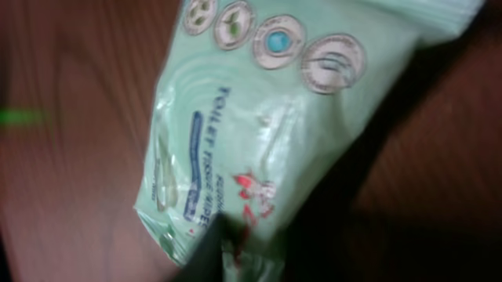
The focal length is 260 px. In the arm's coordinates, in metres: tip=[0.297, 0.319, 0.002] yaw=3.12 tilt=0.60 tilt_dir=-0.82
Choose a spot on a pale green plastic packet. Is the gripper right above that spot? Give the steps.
Pale green plastic packet: pixel (285, 67)
Going straight down, the gripper lands at: (262, 222)
Error right in the image ≈ 0.019 m
Error up in the image ≈ 0.055 m
Image right, in the arm's axes = (cos(yaw), sin(yaw)) = (cos(3.12), sin(3.12)) = (-1.000, 0.022)
Image up, in the arm's axes = (-sin(yaw), cos(yaw)) = (-0.022, -1.000)
Move = error right · image right + error up · image up = 0.019 · (-1.000, 0.022) + 0.055 · (-0.022, -1.000) = (-0.020, -0.055) m
Goal = tip + move = (0.297, 0.319) + (-0.020, -0.055) = (0.277, 0.264) m
Distance to move = √((-0.020)² + (-0.055)²) = 0.059 m
Lined up (within 0.02 m)? 0.059 ≥ 0.02, so no
